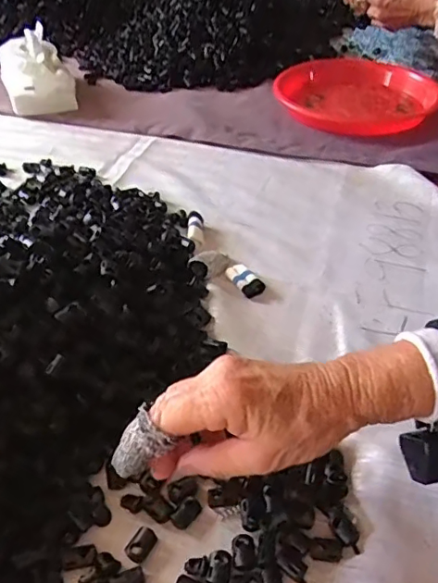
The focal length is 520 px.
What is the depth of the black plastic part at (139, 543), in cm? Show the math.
Edges: (152, 529), (130, 560)
Real size ≈ 2.4 cm
Apparent size = √((152 - 130)² + (560 - 529)²) = 38 px
Distance from the camera = focal length × real size / apparent size = 520 × 2.4 / 38 = 32.8 cm
